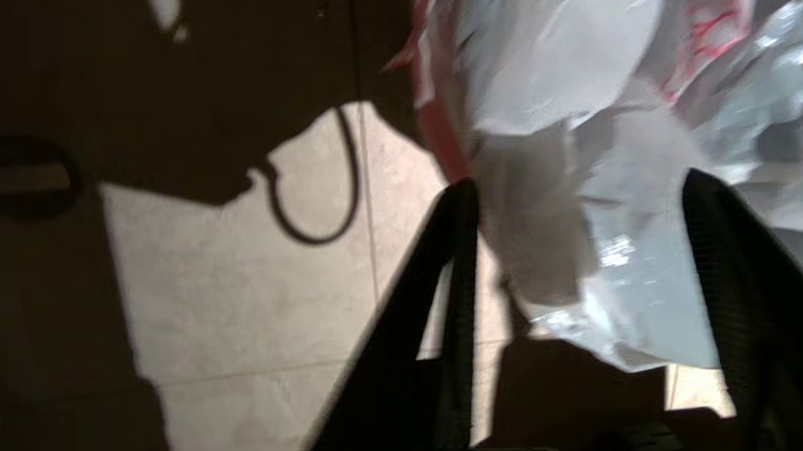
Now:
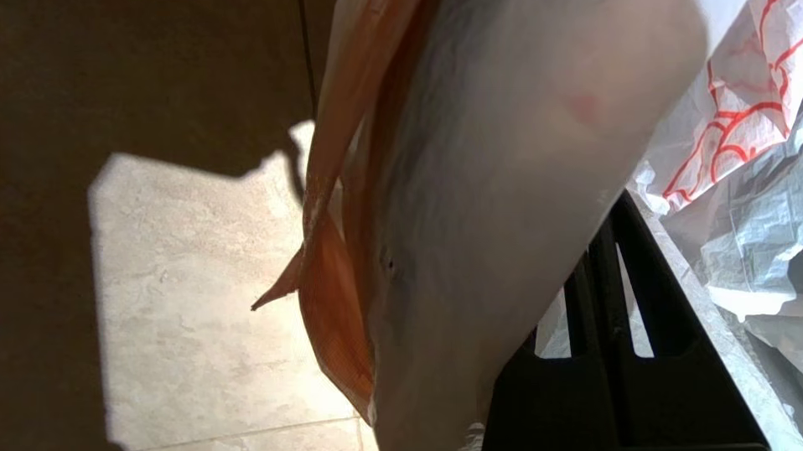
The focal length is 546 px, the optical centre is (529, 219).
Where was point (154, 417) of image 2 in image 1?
[203, 349]
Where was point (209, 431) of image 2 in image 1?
[250, 365]
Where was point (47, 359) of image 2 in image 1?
[115, 287]
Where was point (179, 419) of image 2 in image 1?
[225, 352]
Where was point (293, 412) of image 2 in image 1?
[326, 349]
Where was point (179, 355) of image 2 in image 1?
[229, 289]
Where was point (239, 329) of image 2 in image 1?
[282, 266]
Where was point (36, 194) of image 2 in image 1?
[119, 132]
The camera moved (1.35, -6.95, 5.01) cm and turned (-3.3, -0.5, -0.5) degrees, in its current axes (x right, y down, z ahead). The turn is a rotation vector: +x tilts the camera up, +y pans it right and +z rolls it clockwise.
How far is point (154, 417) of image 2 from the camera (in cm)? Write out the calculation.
Match in image 1: (203, 349)
Lens distortion: small
Corrected for the turn = (203, 349) rotated by (3.3, 0.5, 0.5) degrees = (212, 313)
Disparity in y = 313 - 417 = -104 px
Pixels from centre = 313 - 219 = 94 px
Depth = (focal length * move down - pixels from centre * move ahead) / disparity = (546 * (-6.95) - 94 * 5.01) / (-104) = (-3794.7 - 470.94) / (-104) = -4265.64 / (-104) = 41.0 cm
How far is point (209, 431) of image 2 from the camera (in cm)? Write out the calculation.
Match in image 1: (250, 365)
Lens distortion: small
Corrected for the turn = (250, 365) rotated by (3.3, 0.5, 0.5) degrees = (259, 329)
Disparity in y = 329 - 431 = -102 px
Pixels from centre = 329 - 219 = 110 px
Depth = (focal length * move down - pixels from centre * move ahead) / disparity = (546 * (-6.95) - 110 * 5.01) / (-102) = (-3794.7 - 551.1) / (-102) = -4345.8 / (-102) = 42.6 cm
